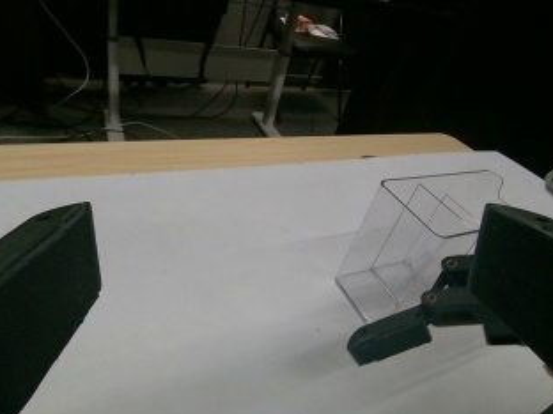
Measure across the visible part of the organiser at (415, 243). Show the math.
Actual span ~ 14.3 cm
Opposite edges: (345, 294), (471, 172)
Span in pixels = sqrt((471 - 345)**2 + (294 - 172)**2) = 175 px
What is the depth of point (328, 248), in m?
0.36
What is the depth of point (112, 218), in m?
0.33
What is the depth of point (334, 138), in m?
0.60
